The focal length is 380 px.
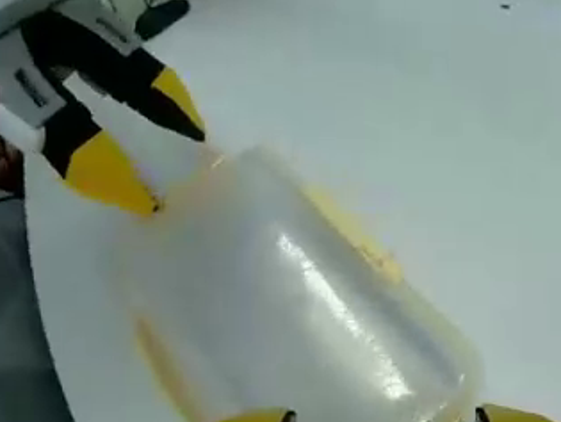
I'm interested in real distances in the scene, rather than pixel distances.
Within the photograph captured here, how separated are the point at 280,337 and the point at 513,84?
0.282 metres

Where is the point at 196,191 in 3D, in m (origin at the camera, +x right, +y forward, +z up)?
(-0.071, 0.311, 0.017)

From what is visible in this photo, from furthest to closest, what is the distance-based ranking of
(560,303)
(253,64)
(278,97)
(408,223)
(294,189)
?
1. (253,64)
2. (278,97)
3. (294,189)
4. (408,223)
5. (560,303)

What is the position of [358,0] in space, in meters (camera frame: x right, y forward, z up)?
(0.081, 0.410, 0.262)

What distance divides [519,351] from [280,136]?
24.2 cm

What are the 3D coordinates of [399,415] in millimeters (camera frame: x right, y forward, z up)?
(61, 179, -114)

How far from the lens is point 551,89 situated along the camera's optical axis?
258 millimetres

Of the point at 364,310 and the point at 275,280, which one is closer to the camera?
the point at 364,310

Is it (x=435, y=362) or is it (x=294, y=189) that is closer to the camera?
(x=435, y=362)

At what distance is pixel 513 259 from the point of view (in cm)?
20.0

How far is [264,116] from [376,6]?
20.8cm

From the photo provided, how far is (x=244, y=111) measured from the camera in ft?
1.138

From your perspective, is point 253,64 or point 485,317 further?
point 253,64

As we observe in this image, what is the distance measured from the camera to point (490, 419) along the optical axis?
82mm

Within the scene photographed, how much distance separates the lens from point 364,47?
13.82 inches

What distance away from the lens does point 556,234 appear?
19.6 centimetres

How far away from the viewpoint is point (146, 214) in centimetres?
17.7

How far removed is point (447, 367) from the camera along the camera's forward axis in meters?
0.183

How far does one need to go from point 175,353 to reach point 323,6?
41.2 cm

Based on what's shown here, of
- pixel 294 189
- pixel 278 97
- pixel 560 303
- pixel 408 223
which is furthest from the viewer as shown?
pixel 278 97

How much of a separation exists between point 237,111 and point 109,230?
0.163m

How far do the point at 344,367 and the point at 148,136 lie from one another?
0.987 ft

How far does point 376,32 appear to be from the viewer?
0.360m
